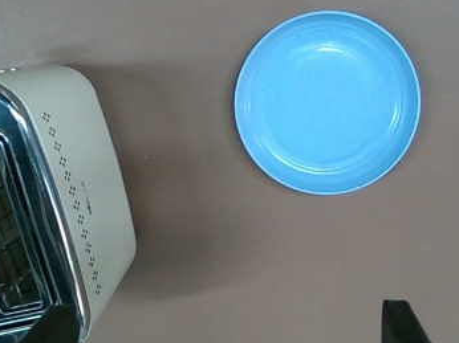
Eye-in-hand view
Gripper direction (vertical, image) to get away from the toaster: down.
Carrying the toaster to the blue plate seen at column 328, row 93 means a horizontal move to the right in the frame.
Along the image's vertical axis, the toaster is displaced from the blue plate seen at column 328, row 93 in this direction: down.
